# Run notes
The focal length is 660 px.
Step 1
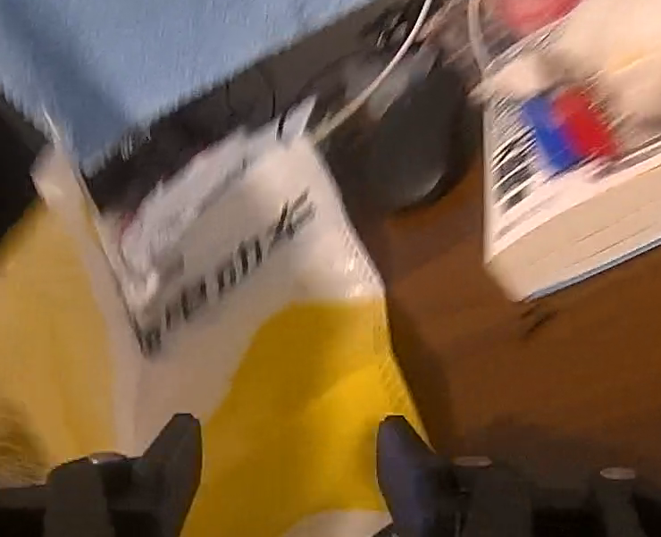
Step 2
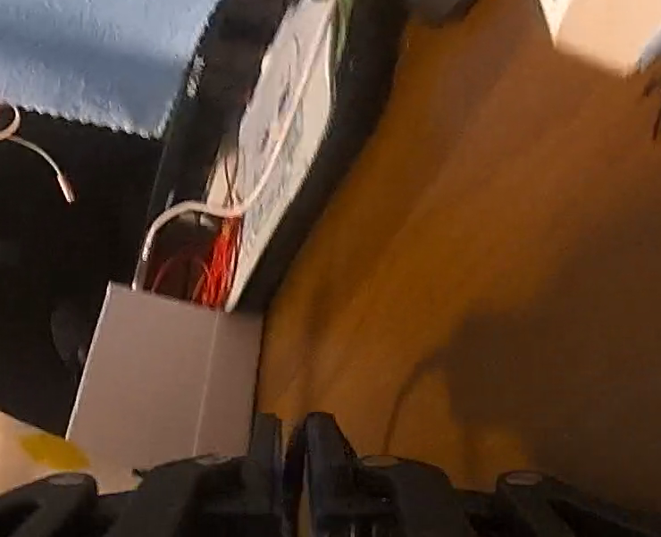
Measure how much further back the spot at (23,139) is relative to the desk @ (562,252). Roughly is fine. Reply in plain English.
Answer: The spot at (23,139) is farther by 17 inches.
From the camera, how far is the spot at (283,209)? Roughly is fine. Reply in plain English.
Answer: 14 inches, roughly.
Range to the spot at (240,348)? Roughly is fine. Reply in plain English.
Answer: 18 inches, roughly.
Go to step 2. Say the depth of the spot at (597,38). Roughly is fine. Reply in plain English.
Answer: About 5 inches from the camera.
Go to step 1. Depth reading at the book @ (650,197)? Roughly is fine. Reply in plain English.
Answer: About 8 inches from the camera.
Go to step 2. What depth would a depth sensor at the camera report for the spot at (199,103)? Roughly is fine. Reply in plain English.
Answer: Its depth is about 23 inches.
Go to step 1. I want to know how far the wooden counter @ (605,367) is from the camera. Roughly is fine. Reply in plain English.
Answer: Close to 7 inches.
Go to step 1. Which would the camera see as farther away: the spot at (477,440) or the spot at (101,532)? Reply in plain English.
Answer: The spot at (477,440) sits farther back.
